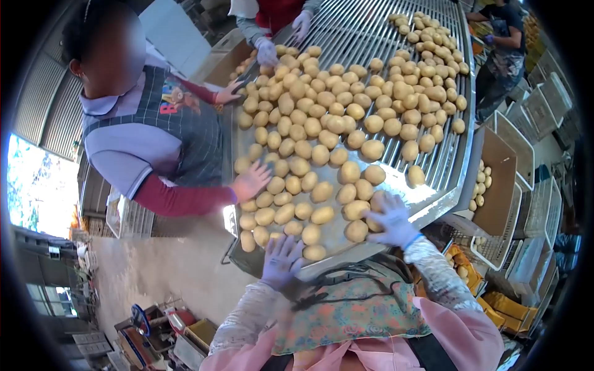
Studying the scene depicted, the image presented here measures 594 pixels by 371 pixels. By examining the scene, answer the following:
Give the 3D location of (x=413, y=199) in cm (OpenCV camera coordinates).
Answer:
(38.2, 6.4, 53.9)

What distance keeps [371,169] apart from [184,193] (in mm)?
547

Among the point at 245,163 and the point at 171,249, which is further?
the point at 171,249

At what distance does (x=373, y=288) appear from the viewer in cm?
30.5

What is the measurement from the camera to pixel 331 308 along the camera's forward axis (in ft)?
0.859

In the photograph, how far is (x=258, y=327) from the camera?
1.155ft

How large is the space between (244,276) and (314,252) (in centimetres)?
104.2

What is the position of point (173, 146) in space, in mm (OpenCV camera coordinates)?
(-345, -94, 445)

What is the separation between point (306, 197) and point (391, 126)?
37.8cm

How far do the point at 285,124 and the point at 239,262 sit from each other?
1.994 feet

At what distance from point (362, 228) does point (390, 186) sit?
0.175 metres

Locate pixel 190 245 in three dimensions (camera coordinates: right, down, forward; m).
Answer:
(-0.937, 0.567, 1.414)

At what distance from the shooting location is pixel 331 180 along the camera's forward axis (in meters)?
0.618

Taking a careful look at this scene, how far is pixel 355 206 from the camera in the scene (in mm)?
547

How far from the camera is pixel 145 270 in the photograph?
1.521 metres

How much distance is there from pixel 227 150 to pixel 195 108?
226mm

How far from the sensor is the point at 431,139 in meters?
0.502

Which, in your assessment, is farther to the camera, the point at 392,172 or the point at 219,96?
the point at 219,96

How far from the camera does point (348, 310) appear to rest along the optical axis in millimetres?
243

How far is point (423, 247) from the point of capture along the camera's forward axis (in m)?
0.366

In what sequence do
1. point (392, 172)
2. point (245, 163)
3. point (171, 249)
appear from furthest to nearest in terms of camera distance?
1. point (171, 249)
2. point (245, 163)
3. point (392, 172)

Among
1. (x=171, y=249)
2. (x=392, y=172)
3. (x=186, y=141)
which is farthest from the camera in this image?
(x=171, y=249)

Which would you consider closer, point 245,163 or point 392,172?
point 392,172
